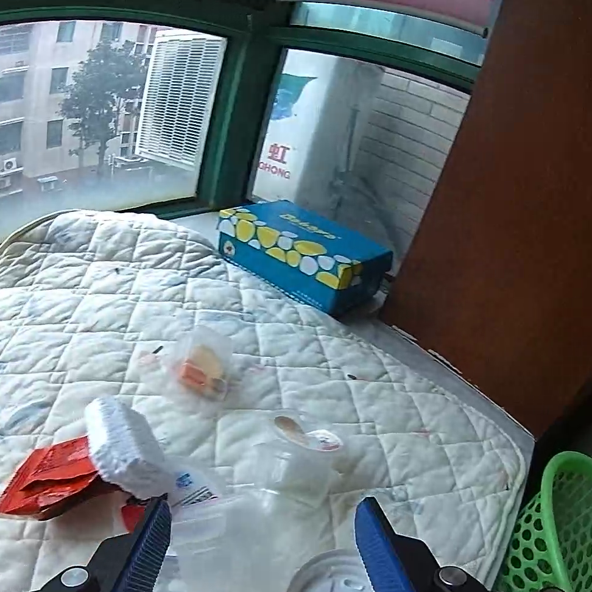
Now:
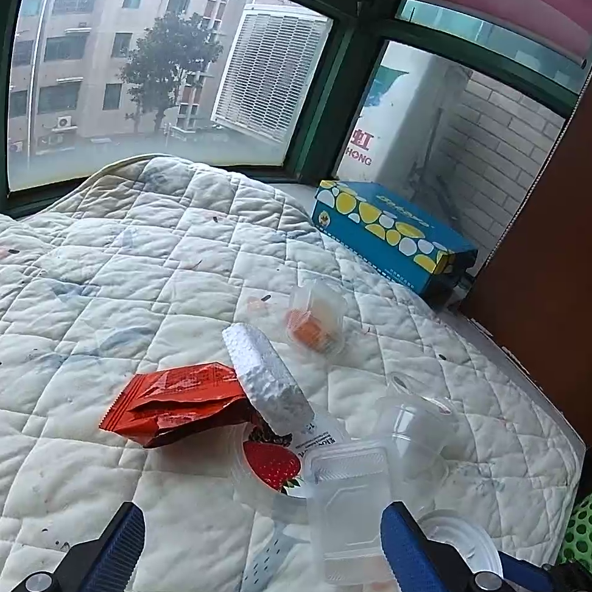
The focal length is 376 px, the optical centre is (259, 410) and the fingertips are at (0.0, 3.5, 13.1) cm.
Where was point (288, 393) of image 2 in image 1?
[135, 466]
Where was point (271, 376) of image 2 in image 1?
[117, 452]
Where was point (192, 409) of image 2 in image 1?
[67, 485]
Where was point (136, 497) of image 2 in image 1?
[37, 566]
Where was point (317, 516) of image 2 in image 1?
[182, 575]
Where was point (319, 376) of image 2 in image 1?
[207, 425]
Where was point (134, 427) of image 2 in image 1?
[21, 507]
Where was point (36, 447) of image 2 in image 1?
out of view
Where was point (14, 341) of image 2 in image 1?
out of view
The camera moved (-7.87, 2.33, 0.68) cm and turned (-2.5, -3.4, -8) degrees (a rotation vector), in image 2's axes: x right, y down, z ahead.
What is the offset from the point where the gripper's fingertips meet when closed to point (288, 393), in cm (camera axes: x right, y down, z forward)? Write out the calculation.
Match in image 1: (135, 466)
Lens distortion: small
Without the rotation = (135, 466) rotated by (2.5, 3.4, 8) degrees = (154, 433)
Shift in x = 154 - 288 = -134 px
Pixels from centre = 154 - 259 = -105 px
Depth = (focal length × move right - pixels from centre × move ahead) / shift = (376 × (-7.87) - (-105) × 0.68) / (-134) = (-2959.12 - (-71.4)) / (-134) = -2887.72 / (-134) = 21.6 cm
Right of the camera = (x - centre x) × depth / focal length = (288 - 259) × 21.6 / 376 = 1.7 cm
Down from the camera = (y - centre y) × depth / focal length = (393 - 410) × 21.6 / 376 = -1.0 cm
From the fingertips = (right, down, depth) - fingertips = (1.7, -1.0, 21.6) - (0.0, 3.5, 13.1) = (1.7, -4.5, 8.5) cm
Would closing now pinch that exact spot? no
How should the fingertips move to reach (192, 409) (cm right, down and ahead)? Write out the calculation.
Match in image 1: (67, 485)
Lens distortion: too large to triangulate
Depth ≈ 22.6 cm
Right of the camera = (x - centre x) × depth / focal length = (192 - 259) × 22.6 / 376 = -4.0 cm
Down from the camera = (y - centre y) × depth / focal length = (409 - 410) × 22.6 / 376 = -0.1 cm
From the fingertips = (right, down, depth) - fingertips = (-4.0, -0.1, 22.6) - (0.0, 3.5, 13.1) = (-4.0, -3.6, 9.5) cm
Would closing now pinch that exact spot? no
